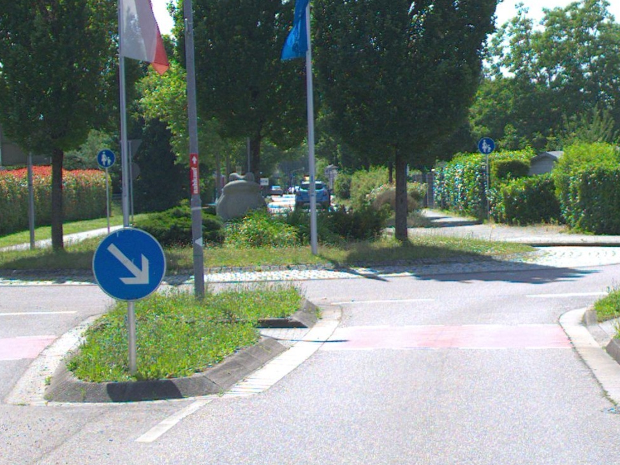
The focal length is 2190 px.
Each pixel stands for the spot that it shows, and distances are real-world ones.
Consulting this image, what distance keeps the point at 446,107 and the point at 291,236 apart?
4011 mm

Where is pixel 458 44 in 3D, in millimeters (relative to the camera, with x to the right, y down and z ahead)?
(2881, -3603, 42250)

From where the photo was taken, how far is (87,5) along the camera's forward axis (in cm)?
4439

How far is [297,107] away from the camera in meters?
49.6

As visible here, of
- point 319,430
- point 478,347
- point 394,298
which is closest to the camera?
point 319,430

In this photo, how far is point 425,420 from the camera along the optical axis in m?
15.2

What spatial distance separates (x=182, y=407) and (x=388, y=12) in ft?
86.9

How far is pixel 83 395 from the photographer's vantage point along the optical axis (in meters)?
17.4

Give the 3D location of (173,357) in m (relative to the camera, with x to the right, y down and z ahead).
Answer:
(-1.13, 1.03, 18.22)

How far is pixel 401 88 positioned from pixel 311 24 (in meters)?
7.28

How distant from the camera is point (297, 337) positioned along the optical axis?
24206 mm

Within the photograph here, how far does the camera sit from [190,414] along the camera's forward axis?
15519 millimetres

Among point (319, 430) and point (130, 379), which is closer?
point (319, 430)

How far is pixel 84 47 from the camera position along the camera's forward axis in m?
43.0

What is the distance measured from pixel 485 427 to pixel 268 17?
34.6 m

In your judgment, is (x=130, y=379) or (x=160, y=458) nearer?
(x=160, y=458)

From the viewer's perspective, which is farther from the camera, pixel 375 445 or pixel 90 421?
pixel 90 421

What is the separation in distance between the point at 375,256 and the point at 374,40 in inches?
174

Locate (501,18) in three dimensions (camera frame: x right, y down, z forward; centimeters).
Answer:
(373, -417, 4264)

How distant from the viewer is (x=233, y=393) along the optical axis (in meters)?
17.3

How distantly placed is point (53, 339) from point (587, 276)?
12902mm

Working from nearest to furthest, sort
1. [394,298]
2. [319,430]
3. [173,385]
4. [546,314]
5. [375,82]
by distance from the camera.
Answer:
[319,430], [173,385], [546,314], [394,298], [375,82]

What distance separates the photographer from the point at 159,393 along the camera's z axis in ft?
56.5
